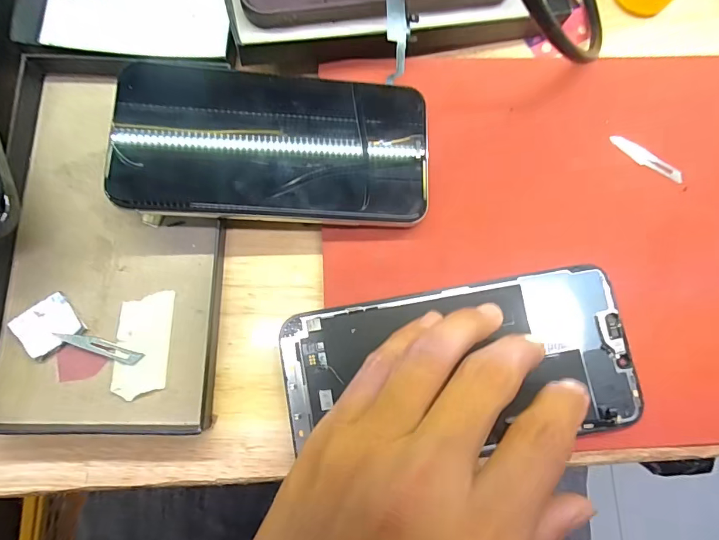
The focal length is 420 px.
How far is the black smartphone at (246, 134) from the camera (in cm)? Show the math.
Opposite edges: (109, 134), (428, 162)
Physical span parallel to the image plane ~ 14.2 cm
Span in the image = sqrt((428 - 109)**2 + (162 - 134)**2) = 320 px
Depth = focal length * physical span / span in the image = 420 * 14.2 / 320 = 18.6 cm
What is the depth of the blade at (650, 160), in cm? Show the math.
Opposite edges: (610, 136), (682, 183)
Physical span parallel to the image plane ~ 4.3 cm
Span in the image = sqrt((682 - 610)**2 + (183 - 136)**2) = 86 px
Depth = focal length * physical span / span in the image = 420 * 4.3 / 86 = 21.0 cm
